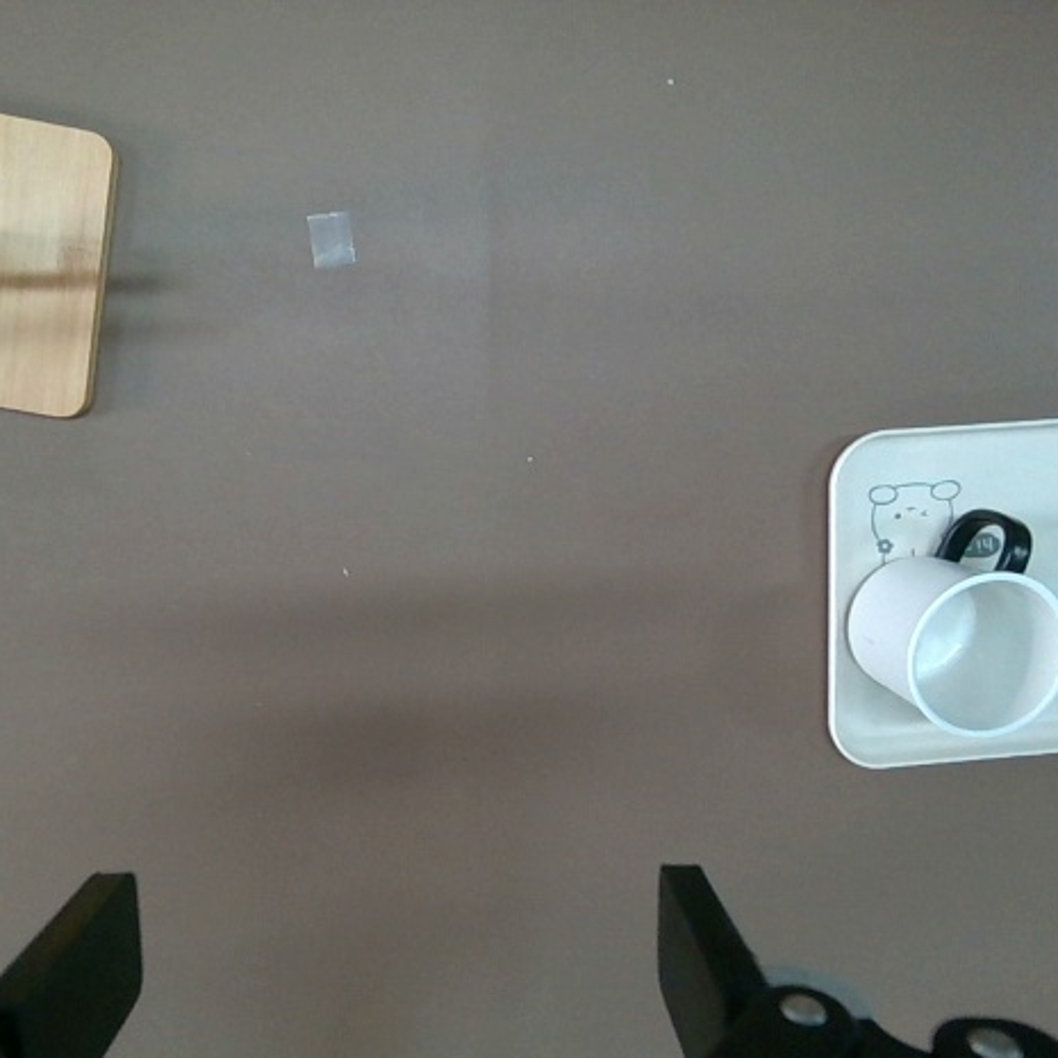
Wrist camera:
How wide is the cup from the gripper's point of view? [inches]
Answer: Approx. 3.8 inches
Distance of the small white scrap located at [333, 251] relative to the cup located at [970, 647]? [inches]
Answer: Approx. 18.3 inches
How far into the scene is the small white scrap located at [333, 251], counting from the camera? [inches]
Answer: Approx. 20.0 inches
